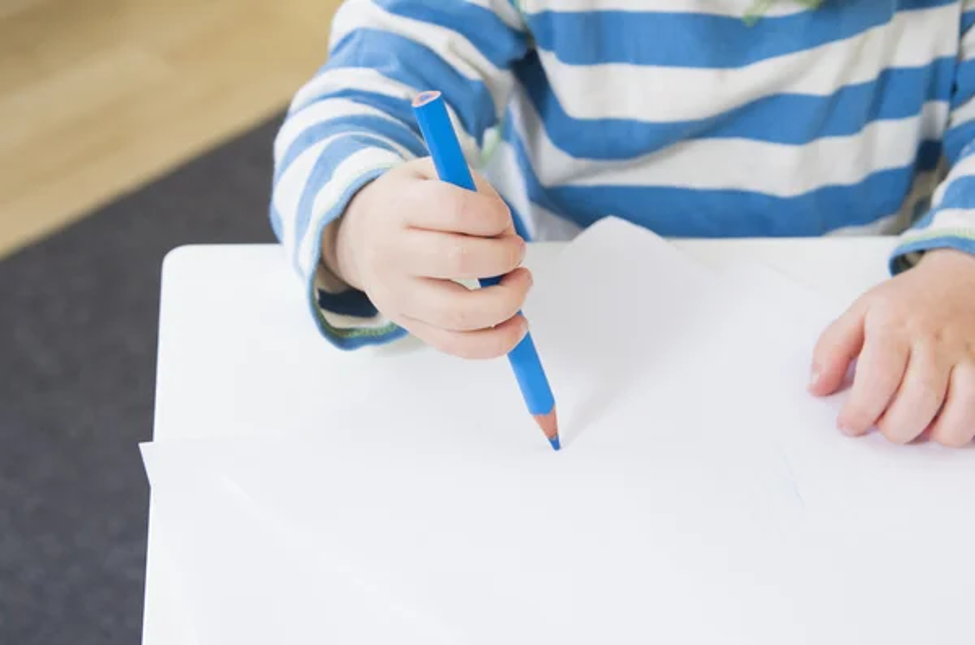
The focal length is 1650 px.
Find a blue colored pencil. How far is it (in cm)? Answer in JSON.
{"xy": [462, 179], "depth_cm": 68.2}
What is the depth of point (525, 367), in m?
0.707
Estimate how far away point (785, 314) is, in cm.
77.8
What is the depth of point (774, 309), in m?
0.780
